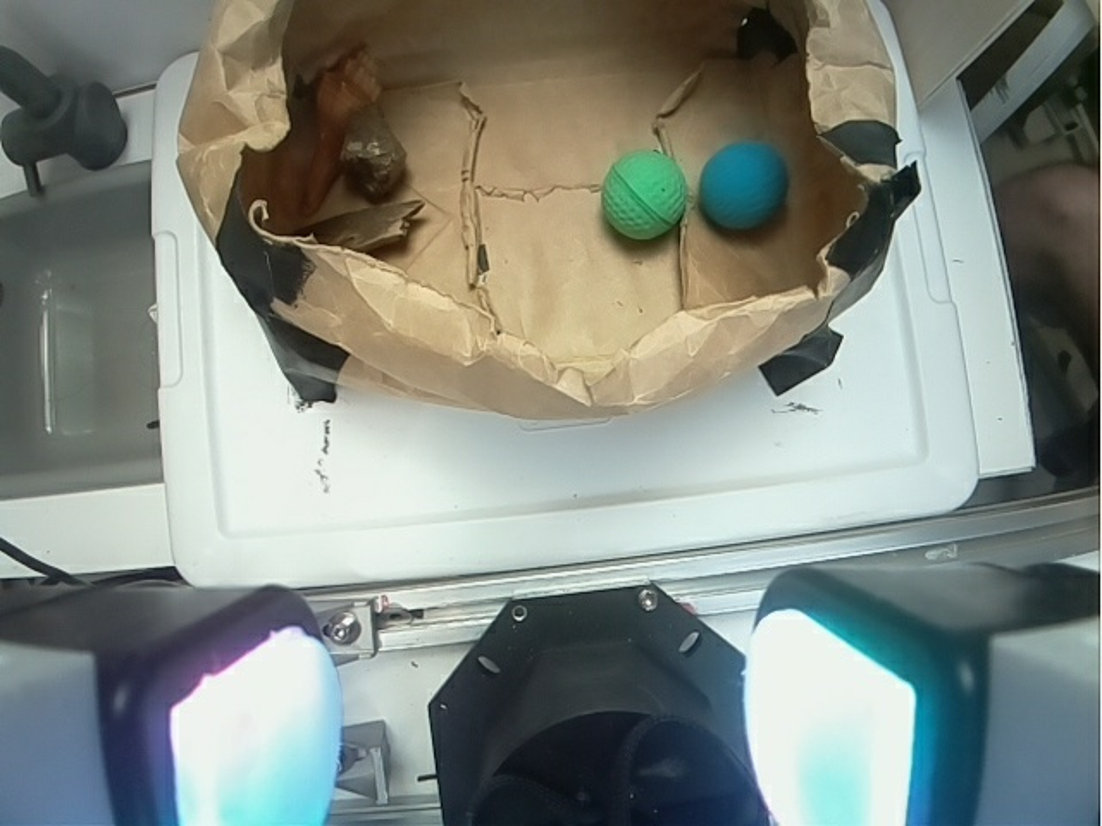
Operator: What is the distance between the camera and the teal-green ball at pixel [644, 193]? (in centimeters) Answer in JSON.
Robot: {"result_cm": 25.7}
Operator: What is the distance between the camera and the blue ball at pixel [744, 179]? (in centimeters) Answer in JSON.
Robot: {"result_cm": 25.3}
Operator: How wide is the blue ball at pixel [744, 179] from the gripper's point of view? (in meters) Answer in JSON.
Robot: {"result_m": 0.039}
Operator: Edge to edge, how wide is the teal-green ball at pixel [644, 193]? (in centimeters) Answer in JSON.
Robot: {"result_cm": 3.8}
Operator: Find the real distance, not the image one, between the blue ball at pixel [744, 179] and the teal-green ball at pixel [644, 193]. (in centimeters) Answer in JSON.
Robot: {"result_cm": 4.6}
